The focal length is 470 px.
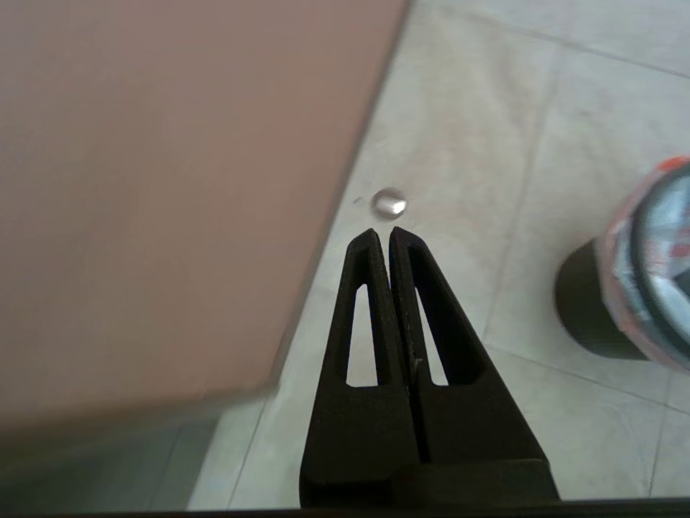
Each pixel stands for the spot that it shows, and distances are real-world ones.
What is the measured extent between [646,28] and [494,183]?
0.481m

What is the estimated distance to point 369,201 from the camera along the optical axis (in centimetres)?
83.1

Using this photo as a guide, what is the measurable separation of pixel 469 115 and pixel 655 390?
0.565 m

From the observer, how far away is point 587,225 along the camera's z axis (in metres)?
0.816

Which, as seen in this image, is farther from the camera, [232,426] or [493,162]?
[493,162]

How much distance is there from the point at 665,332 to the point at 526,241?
0.333 m

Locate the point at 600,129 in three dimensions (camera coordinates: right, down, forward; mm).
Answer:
(481, -244, 883)

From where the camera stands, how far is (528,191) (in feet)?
2.756

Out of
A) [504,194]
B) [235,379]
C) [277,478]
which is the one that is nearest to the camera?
[235,379]

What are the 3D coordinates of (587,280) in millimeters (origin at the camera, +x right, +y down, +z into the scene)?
(339, 29, 654)

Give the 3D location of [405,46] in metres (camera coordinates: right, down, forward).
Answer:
(0.117, -0.416, 0.919)

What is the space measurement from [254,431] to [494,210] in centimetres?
55.0

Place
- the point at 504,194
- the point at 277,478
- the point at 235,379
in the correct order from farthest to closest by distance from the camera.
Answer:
1. the point at 504,194
2. the point at 277,478
3. the point at 235,379

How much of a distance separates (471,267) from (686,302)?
335 mm

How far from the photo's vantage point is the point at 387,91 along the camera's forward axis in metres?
0.891

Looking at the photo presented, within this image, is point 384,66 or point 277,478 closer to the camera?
point 277,478

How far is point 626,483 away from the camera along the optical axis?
2.341 feet

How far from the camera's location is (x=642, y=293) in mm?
503

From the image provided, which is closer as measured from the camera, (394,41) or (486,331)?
(486,331)

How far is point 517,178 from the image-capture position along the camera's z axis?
33.47 inches

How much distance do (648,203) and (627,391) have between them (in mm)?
373

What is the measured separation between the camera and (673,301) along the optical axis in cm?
49.9

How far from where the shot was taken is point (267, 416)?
2.447 feet
